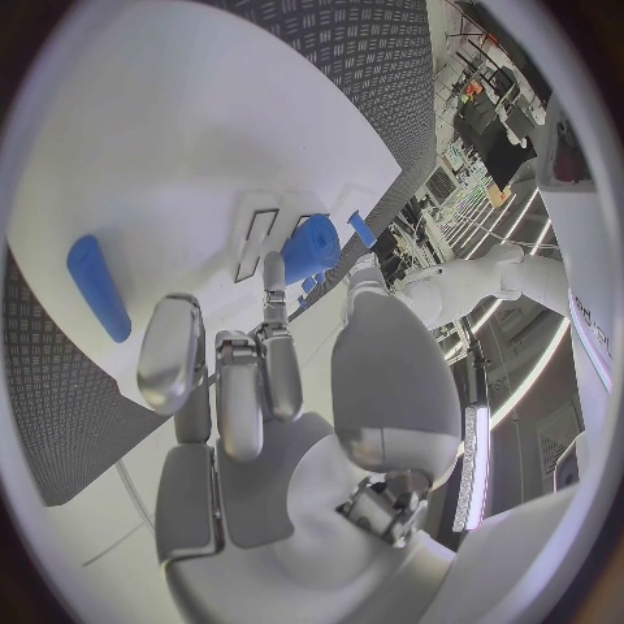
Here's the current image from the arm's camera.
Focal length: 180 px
Prompt: So which is further, the spot at pixel (304, 323) or the spot at pixel (378, 169)?
Response: The spot at pixel (304, 323)

Prompt: So which is further, the spot at pixel (324, 320) or the spot at pixel (251, 229)?
Response: The spot at pixel (324, 320)

Prompt: So which is further, the spot at pixel (445, 295) or the spot at pixel (196, 204)?
Response: The spot at pixel (445, 295)

